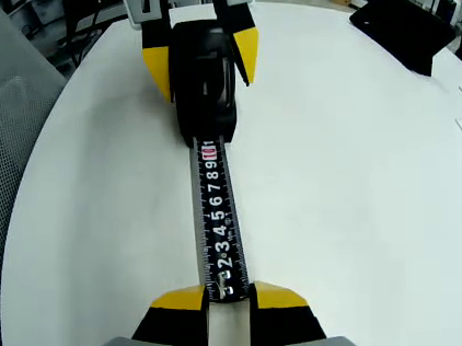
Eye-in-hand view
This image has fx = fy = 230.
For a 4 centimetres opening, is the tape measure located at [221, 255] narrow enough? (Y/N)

Y

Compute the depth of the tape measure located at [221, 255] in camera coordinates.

12.7 centimetres

